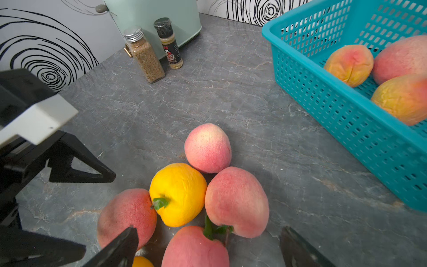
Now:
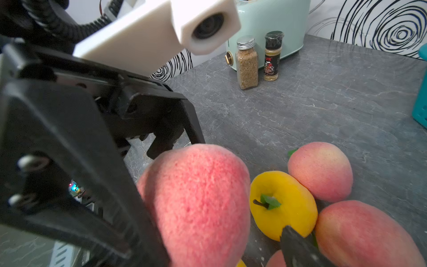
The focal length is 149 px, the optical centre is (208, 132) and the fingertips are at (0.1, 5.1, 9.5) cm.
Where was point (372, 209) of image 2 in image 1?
[236, 171]
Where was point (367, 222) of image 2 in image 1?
[228, 185]
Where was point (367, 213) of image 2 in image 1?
[230, 177]
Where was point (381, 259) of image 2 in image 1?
[233, 211]
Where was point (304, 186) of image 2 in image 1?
[193, 168]
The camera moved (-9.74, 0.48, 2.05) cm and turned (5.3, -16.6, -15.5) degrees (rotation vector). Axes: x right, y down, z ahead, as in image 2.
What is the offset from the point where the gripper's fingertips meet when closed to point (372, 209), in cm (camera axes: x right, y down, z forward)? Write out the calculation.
In image 1: (236, 171)
Lens distortion: small
With the camera's turn undone = (236, 171) rotated by (-5.3, 16.6, 15.5) degrees = (270, 204)
Disparity in x = 270 - 372 = -102 px
Pixels from centre = 270 - 208 = 62 px
Depth = (focal length × move right - pixels from centre × move ahead) / disparity = (149 × (-9.74) - 62 × 2.05) / (-102) = (-1451.26 - 127.1) / (-102) = -1578.36 / (-102) = 15.5 cm
Right of the camera ≈ 17.1 cm
Down from the camera ≈ 7.4 cm
From the fingertips = (right, down, depth) - fingertips = (17.1, 7.4, 15.5) - (0.1, 5.1, 9.5) = (17.0, 2.3, 6.0) cm
Is that point where the fingertips would close? no
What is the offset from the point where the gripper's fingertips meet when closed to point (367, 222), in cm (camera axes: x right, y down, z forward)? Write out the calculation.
In image 1: (228, 185)
Lens distortion: small
With the camera's turn undone = (228, 185) rotated by (-5.3, 16.6, 15.5) degrees = (257, 216)
Disparity in x = 257 - 367 = -110 px
Pixels from centre = 257 - 208 = 49 px
Depth = (focal length × move right - pixels from centre × move ahead) / disparity = (149 × (-9.74) - 49 × 2.05) / (-110) = (-1451.26 - 100.45) / (-110) = -1551.71 / (-110) = 14.1 cm
Right of the camera ≈ 15.1 cm
Down from the camera ≈ 7.9 cm
From the fingertips = (right, down, depth) - fingertips = (15.1, 7.9, 14.1) - (0.1, 5.1, 9.5) = (15.0, 2.8, 4.6) cm
Is that point where the fingertips would close? no
